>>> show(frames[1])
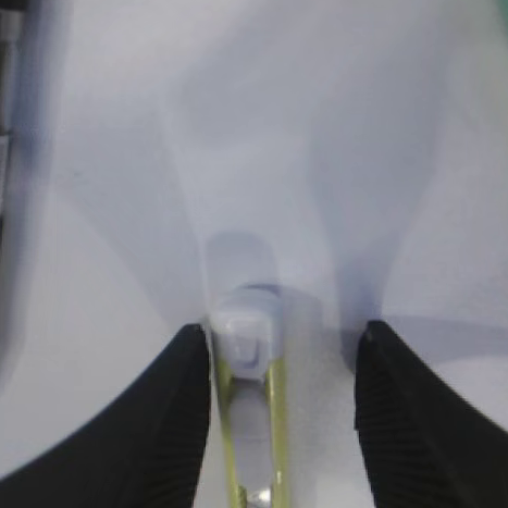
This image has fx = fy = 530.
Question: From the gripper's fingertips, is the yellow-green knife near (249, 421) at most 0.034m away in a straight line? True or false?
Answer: True.

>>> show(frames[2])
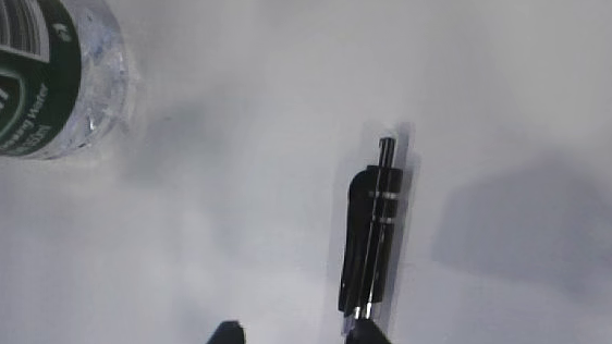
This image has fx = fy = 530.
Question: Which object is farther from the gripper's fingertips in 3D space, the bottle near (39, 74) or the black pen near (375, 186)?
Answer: The bottle.

